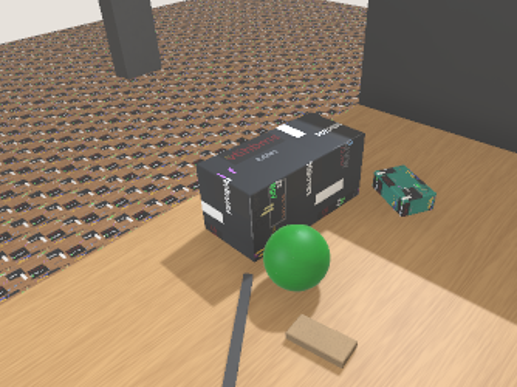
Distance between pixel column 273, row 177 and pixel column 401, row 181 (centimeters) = 16.3
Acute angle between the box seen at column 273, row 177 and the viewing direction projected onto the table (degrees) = 49
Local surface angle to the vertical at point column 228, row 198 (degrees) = 0
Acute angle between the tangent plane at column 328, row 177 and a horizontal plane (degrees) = 90
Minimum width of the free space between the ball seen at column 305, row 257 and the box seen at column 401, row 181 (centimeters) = 11.6
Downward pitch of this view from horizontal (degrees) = 34
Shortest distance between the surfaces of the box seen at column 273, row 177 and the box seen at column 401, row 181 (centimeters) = 2.2
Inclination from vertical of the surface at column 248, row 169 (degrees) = 90
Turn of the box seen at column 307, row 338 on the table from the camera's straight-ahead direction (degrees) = 52
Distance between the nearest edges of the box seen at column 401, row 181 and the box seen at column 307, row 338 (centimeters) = 17.3
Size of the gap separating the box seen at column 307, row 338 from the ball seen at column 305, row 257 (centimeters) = 2.0
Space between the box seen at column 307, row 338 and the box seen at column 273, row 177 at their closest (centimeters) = 8.0
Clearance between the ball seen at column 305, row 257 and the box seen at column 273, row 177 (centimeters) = 1.6
